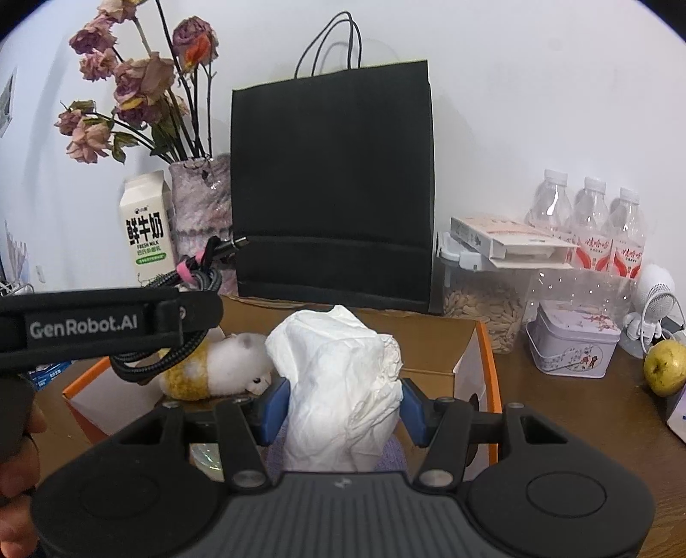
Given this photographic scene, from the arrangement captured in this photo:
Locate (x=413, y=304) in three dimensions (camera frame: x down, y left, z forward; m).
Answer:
(-0.005, -0.078, 0.352)

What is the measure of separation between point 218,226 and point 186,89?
7.62 inches

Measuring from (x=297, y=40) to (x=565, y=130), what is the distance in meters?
0.404

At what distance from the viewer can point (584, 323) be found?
28.8 cm

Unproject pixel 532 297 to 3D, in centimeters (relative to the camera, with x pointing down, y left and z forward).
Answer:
(-1.5, -23.1, 34.4)

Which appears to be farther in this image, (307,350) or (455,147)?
(455,147)

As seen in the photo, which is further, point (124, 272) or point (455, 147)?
point (124, 272)

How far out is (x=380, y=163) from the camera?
0.988 ft

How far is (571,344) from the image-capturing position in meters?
0.285

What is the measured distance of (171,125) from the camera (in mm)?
326

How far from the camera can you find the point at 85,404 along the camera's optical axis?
20.2 centimetres

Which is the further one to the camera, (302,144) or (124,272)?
(124,272)

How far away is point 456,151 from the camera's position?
36.7 centimetres

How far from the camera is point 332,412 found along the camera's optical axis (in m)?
0.109

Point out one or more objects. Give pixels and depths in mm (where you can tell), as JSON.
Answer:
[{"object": "water bottles", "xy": [590, 219]}, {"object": "paper bag", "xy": [332, 180], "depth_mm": 329}, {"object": "open box", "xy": [486, 343], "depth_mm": 249}, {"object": "plush toy", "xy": [223, 365], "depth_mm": 277}, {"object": "tin", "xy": [573, 343], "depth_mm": 284}]

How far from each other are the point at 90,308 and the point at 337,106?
31.1 cm

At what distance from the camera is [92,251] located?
0.709 m

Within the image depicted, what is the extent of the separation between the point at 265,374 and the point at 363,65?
1.366 feet
